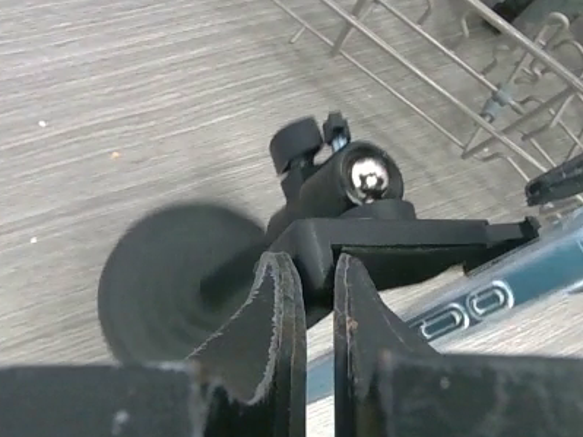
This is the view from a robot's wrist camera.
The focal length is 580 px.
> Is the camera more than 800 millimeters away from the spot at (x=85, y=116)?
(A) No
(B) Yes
A
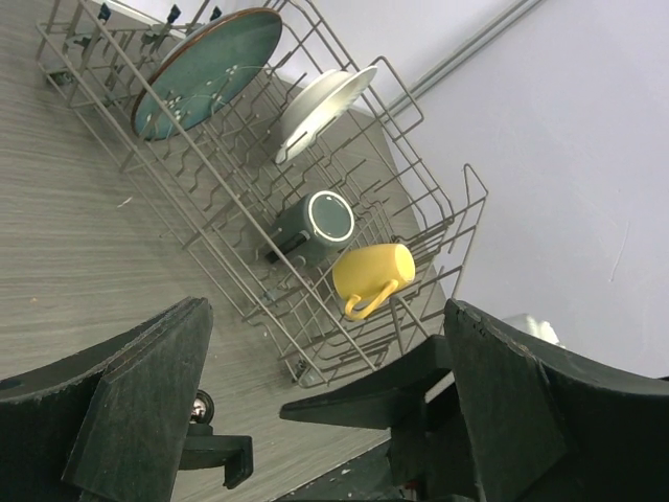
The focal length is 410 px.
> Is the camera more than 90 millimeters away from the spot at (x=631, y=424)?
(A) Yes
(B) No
B
